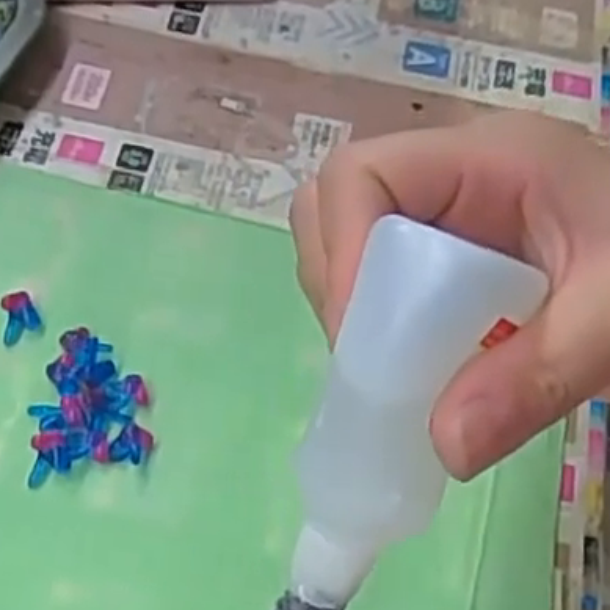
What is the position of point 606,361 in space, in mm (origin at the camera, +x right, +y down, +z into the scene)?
(54, 11, 192)

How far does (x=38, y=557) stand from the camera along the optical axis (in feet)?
0.974

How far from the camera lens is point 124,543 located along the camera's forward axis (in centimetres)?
30.4

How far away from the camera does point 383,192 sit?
205 mm

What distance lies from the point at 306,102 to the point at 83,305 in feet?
0.452

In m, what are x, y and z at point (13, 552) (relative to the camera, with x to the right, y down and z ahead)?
(-0.089, 0.075, 0.296)

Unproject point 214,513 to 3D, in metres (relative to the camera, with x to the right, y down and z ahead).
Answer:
(-0.029, 0.066, 0.315)

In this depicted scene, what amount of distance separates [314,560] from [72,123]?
0.256 metres

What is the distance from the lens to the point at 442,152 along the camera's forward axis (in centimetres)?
20.7

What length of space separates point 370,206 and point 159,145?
8.50 inches

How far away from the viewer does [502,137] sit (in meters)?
0.213

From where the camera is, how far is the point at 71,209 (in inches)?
15.00

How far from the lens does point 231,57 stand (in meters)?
0.439

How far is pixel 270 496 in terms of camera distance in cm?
32.1

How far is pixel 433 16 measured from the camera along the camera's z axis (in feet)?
1.554
